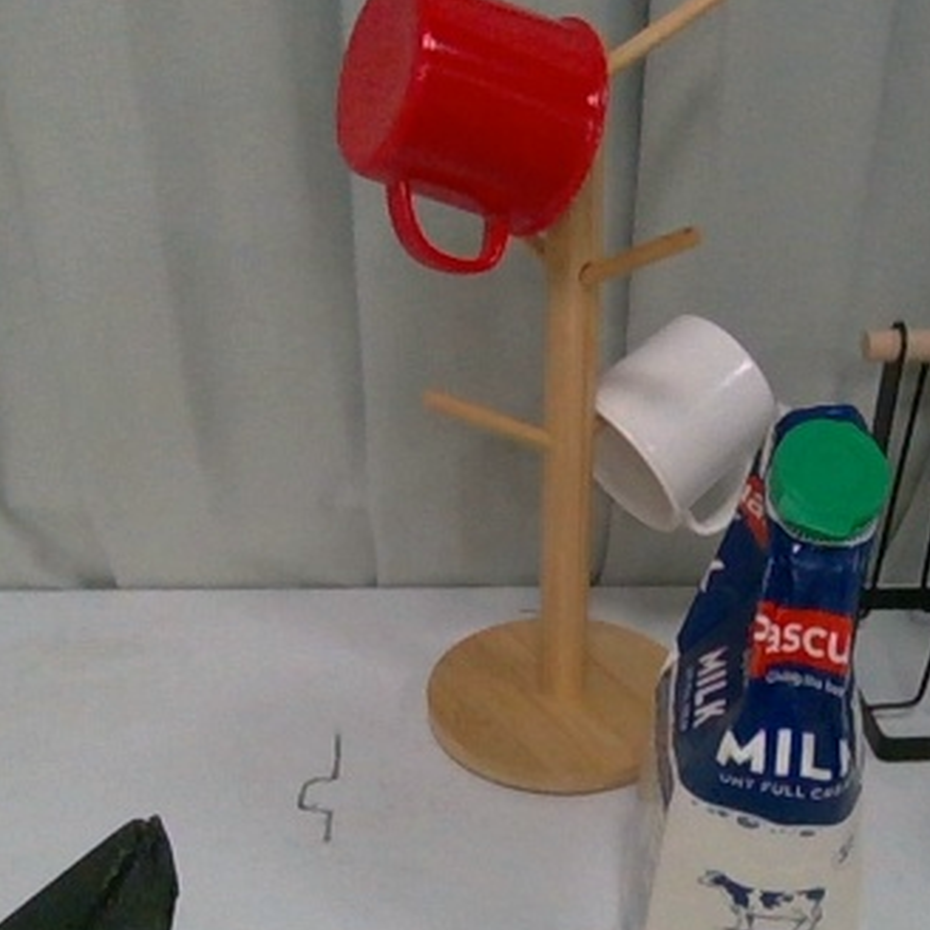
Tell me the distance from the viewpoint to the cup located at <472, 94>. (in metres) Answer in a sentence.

Looking through the camera, the cup located at <472, 94> is about 0.355 metres away.

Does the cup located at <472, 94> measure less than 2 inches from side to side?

No

